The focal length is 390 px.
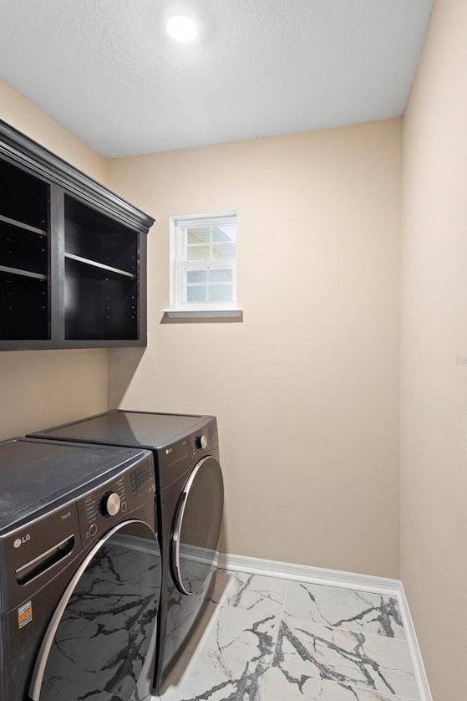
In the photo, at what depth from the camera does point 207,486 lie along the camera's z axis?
1.92 metres

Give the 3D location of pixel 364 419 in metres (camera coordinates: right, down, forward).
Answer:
(0.73, 0.39, 2.17)

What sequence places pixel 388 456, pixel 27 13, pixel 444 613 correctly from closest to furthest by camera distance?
pixel 444 613
pixel 27 13
pixel 388 456

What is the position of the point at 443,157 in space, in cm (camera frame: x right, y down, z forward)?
(69, -63, 131)

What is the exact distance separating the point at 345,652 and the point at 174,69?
2723mm

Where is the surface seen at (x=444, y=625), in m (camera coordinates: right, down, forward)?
(0.68, 0.88, 1.23)

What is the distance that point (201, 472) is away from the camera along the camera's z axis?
72.0 inches

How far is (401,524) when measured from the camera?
6.84 feet

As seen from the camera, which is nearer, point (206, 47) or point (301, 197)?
point (206, 47)

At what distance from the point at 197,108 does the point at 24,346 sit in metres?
1.50

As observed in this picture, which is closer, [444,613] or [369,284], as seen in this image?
[444,613]

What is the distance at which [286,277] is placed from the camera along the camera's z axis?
229cm

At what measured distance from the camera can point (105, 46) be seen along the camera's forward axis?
64.5 inches

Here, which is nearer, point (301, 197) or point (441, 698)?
point (441, 698)

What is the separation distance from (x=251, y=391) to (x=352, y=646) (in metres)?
1.33

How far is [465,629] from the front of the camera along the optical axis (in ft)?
3.31

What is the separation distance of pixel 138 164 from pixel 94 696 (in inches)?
105

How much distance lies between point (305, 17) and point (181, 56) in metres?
0.53

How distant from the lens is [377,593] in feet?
6.97

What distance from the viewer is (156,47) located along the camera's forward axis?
5.37ft

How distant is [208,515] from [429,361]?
1.27 metres

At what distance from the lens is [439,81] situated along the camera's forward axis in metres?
1.36

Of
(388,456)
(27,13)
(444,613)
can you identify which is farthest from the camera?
(388,456)
